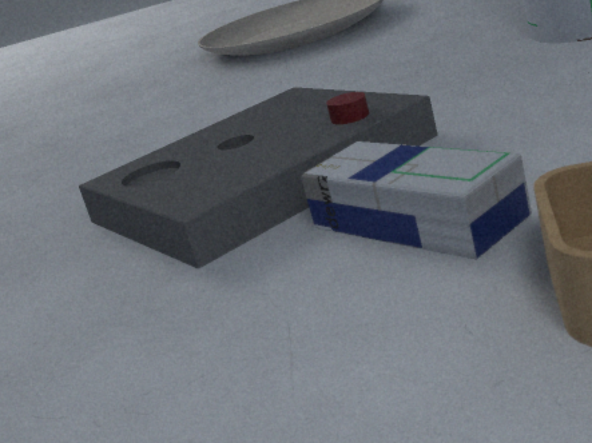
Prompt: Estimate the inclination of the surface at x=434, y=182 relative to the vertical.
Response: 89°

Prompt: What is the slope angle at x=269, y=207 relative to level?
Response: 90°

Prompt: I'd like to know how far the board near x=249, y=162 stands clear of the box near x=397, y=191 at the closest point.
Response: 1.4 cm

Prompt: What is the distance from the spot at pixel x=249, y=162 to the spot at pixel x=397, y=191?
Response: 8.2 cm

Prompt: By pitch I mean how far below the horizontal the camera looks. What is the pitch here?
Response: 23°

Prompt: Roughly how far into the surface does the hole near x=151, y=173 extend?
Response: 0.3 cm

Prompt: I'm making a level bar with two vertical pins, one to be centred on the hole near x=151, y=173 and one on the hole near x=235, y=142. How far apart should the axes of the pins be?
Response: 3.7 cm

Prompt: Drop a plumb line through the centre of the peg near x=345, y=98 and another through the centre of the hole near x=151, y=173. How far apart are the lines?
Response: 8.4 cm

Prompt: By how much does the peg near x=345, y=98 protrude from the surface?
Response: 0.8 cm

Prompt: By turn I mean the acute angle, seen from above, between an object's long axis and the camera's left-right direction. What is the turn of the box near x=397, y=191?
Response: 46°

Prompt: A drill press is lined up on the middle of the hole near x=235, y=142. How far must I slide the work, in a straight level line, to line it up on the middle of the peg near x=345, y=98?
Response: 4.9 cm

